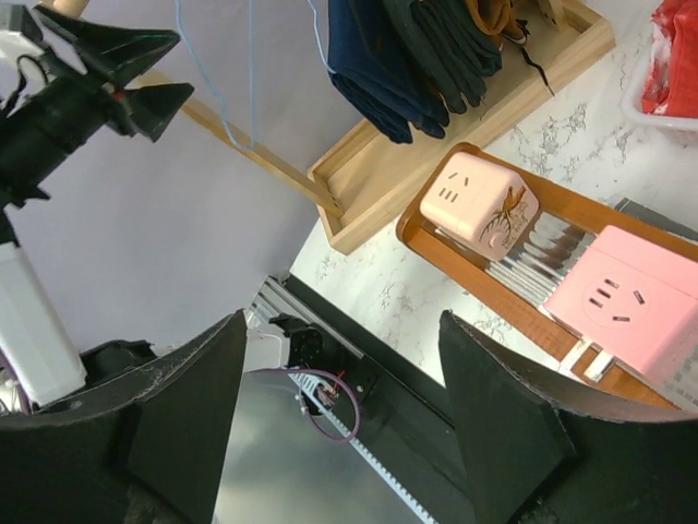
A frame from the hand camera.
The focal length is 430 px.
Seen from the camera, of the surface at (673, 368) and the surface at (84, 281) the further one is the surface at (84, 281).
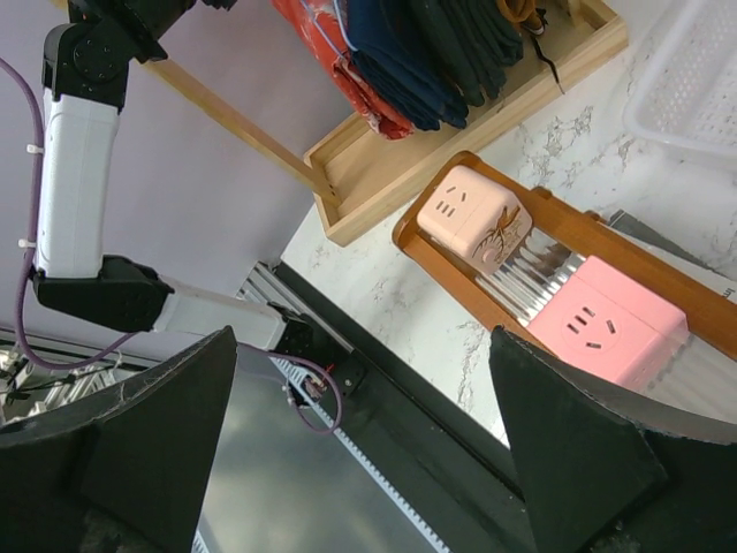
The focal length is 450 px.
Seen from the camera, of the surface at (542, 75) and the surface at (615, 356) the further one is the surface at (542, 75).
